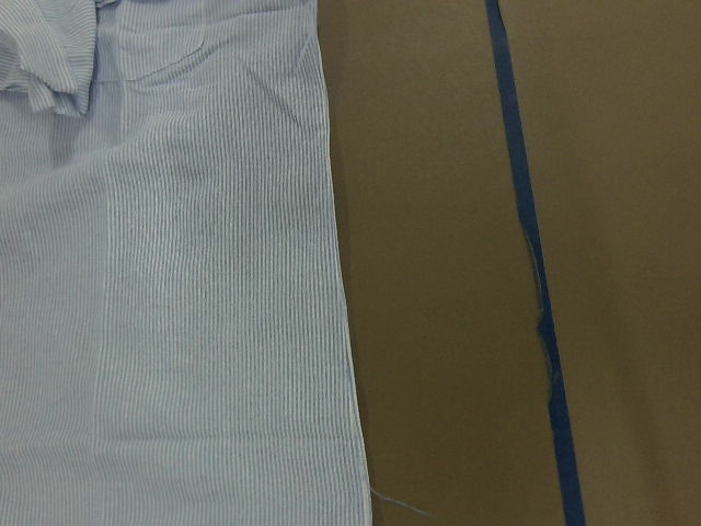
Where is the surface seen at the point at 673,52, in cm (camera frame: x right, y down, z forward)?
(18.8, -12.3, 29.5)

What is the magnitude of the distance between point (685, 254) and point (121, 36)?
0.381 m

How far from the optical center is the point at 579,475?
26.4cm

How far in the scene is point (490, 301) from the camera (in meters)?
0.287

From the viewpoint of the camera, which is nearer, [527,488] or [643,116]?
[527,488]

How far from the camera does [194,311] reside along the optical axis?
0.312 m

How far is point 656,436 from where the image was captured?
26.1cm

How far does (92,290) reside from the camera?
0.325m

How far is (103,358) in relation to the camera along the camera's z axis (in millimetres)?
314

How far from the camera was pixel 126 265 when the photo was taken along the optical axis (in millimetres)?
324

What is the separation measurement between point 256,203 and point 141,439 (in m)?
0.158

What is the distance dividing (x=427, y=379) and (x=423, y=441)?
0.033 meters

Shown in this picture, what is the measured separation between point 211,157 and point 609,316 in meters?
0.256

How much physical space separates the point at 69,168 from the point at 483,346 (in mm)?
287

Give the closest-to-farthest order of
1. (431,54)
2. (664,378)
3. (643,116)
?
1. (664,378)
2. (643,116)
3. (431,54)

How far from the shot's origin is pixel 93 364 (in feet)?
1.031

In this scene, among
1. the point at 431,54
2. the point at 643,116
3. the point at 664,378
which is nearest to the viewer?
the point at 664,378

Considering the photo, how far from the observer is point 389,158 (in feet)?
1.020

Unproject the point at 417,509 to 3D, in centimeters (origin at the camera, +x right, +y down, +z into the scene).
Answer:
(3.6, 13.4, 27.4)

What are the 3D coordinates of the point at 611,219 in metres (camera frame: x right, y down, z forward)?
(0.146, -0.023, 0.284)

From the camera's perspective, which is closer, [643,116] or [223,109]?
[643,116]

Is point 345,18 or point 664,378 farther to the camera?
point 345,18

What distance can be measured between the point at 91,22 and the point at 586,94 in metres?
0.330
